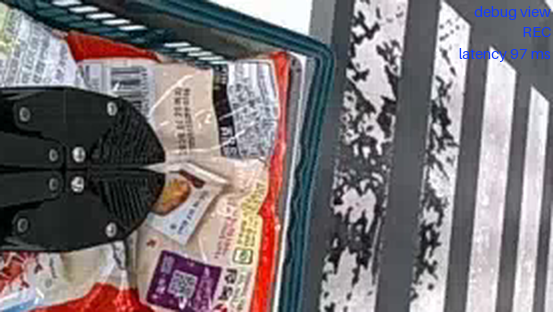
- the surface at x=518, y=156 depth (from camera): 10.7 ft
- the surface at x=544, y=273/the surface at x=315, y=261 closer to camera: The surface at x=315, y=261
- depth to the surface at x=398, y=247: 6.9 ft
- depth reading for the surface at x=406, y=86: 6.9 ft
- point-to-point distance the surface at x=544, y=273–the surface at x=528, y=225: 2.5 ft
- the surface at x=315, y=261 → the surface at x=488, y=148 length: 5.9 ft
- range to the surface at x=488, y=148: 9.3 ft
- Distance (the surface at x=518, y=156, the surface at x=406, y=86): 5.7 ft
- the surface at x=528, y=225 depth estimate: 11.5 ft
